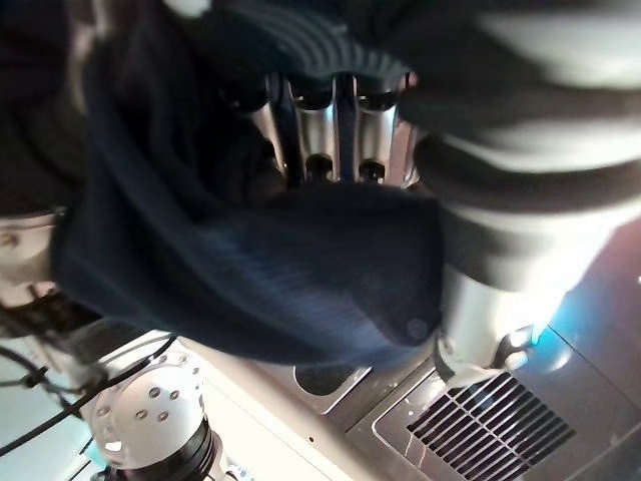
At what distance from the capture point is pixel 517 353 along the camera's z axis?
0.104 metres

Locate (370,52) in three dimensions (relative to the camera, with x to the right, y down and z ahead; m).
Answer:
(0.012, -0.057, 0.086)

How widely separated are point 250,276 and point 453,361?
0.081 m

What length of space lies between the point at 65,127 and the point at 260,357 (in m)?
0.138

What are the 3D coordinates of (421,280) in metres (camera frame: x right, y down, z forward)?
(0.033, 0.008, 0.111)

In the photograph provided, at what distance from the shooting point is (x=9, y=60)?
13.2 centimetres

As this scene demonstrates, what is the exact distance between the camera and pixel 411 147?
0.123m

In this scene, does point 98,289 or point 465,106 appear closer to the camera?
point 465,106

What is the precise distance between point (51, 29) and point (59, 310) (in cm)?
16.1

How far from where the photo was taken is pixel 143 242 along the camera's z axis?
3.92 inches

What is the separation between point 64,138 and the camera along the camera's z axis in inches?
5.73

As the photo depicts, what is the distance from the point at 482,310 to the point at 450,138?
0.056m

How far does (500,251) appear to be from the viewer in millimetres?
79

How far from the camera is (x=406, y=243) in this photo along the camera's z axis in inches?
4.30

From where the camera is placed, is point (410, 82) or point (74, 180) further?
point (74, 180)

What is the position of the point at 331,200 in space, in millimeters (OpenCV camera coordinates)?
(1, -20, 110)

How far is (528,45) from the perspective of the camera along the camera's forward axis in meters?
0.046

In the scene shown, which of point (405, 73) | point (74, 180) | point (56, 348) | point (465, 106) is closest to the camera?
point (465, 106)

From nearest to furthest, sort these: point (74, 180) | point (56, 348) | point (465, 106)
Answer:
point (465, 106), point (74, 180), point (56, 348)

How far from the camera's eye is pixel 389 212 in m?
0.109

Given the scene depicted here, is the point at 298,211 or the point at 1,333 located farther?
the point at 1,333

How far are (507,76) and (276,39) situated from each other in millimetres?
63
